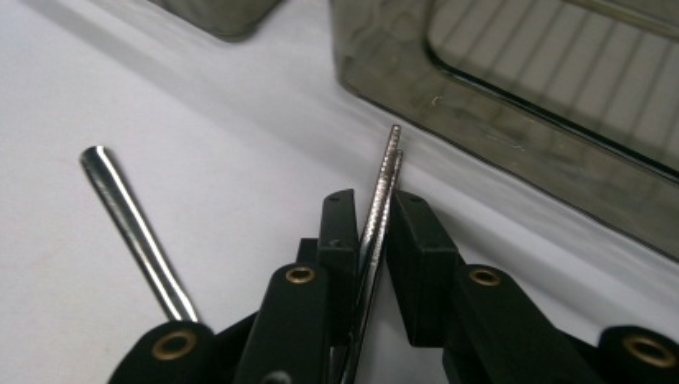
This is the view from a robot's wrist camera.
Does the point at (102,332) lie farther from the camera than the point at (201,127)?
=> No.
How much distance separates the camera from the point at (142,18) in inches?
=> 5.9 inches.
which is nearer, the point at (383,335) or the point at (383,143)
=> The point at (383,335).
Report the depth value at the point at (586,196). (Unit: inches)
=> 4.1 inches.
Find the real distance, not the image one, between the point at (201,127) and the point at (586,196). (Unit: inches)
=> 5.0 inches.
